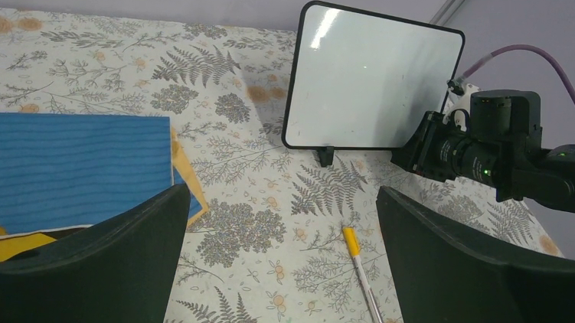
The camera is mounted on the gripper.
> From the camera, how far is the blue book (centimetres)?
37.4
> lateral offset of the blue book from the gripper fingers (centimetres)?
25.8 to the left
